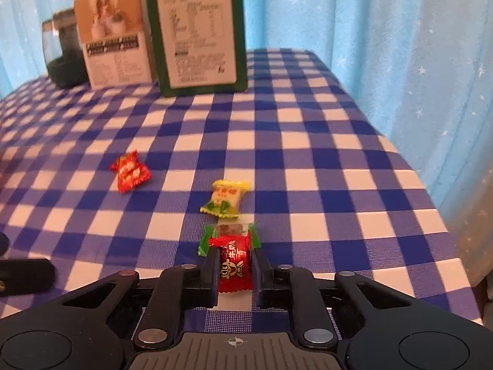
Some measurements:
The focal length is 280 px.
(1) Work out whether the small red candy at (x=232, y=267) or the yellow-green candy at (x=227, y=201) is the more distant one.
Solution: The yellow-green candy.
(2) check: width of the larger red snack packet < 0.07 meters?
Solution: Yep.
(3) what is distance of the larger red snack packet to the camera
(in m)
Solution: ~0.255 meters.
